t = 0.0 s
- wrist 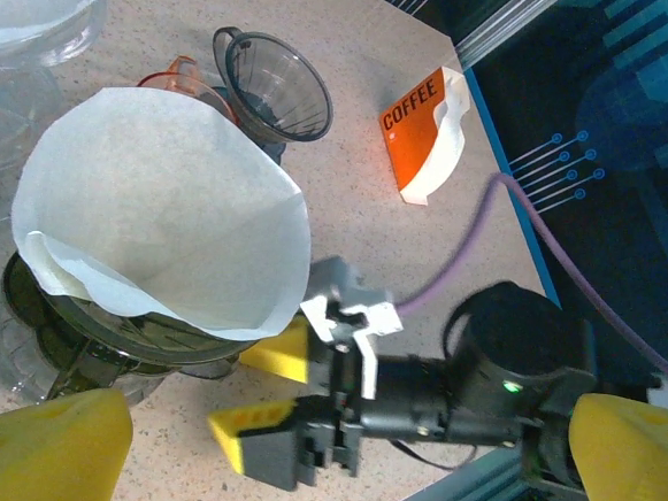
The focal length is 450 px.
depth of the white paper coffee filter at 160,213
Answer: 20.6 cm
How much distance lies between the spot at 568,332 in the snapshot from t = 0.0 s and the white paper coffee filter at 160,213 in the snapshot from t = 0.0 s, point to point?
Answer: 21.4 cm
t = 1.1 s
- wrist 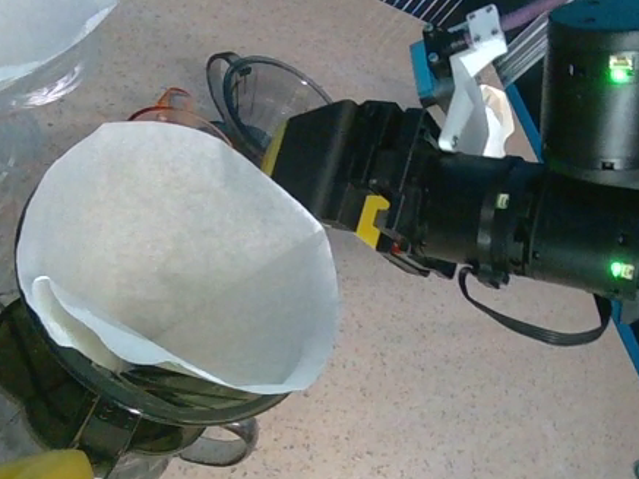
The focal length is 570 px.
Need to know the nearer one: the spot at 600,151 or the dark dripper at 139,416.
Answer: The dark dripper at 139,416
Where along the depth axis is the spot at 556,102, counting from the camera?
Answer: 21.9 cm
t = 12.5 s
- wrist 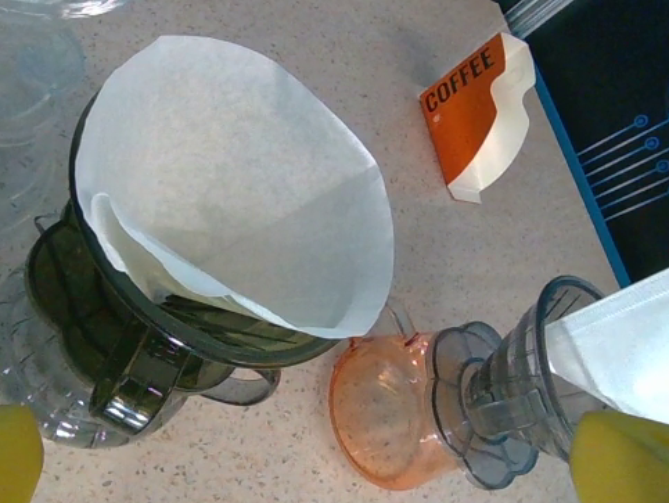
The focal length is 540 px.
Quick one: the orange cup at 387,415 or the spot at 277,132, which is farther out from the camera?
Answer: The orange cup at 387,415
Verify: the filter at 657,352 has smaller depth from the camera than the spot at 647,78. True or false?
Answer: True
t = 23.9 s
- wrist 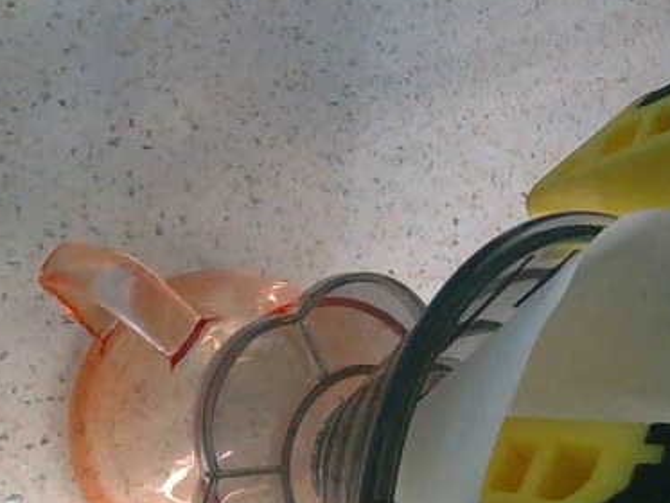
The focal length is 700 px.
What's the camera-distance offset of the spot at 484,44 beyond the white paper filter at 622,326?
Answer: 22.3 cm
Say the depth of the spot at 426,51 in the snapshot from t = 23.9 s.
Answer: 33.7 cm
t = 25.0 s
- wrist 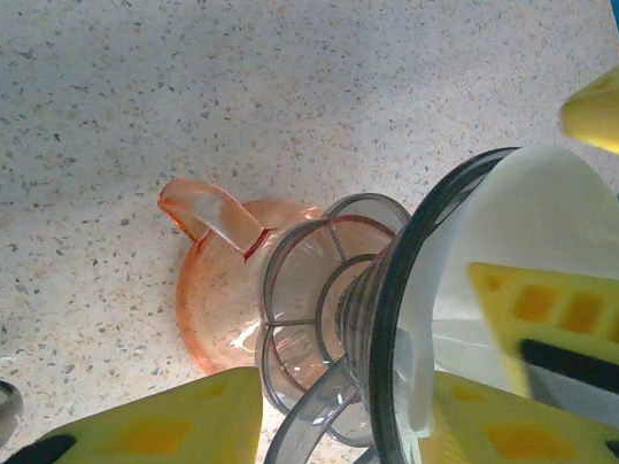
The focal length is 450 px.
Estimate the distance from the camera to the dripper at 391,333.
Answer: 9.1 cm
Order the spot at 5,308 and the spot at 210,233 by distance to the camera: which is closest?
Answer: The spot at 5,308
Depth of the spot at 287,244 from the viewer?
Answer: 17.1 cm
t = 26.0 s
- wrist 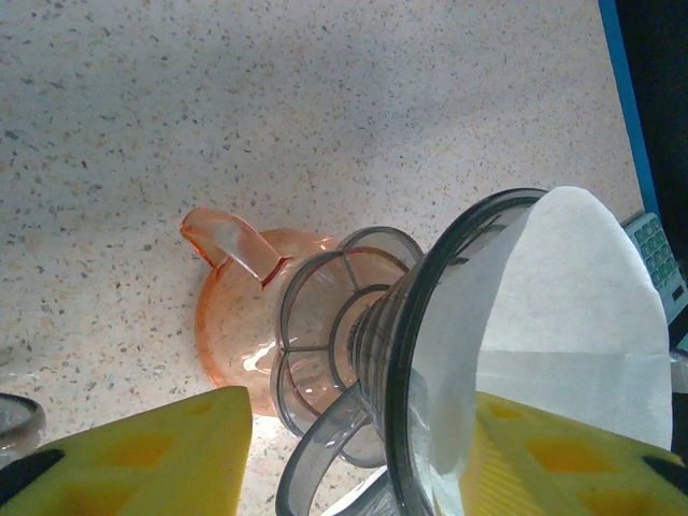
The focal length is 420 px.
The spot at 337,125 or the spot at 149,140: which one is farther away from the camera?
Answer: The spot at 337,125
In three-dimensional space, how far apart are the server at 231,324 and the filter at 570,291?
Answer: 17.0 cm
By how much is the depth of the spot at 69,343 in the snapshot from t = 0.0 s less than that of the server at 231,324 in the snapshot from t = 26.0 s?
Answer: 3.6 cm
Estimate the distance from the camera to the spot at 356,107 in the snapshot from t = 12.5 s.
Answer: 52.7 cm
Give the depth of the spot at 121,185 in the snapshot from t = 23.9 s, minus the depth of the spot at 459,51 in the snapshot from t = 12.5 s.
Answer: -47.5 cm
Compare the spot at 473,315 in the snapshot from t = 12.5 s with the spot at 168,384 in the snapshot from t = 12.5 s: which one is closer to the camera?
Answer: The spot at 168,384 in the snapshot from t = 12.5 s
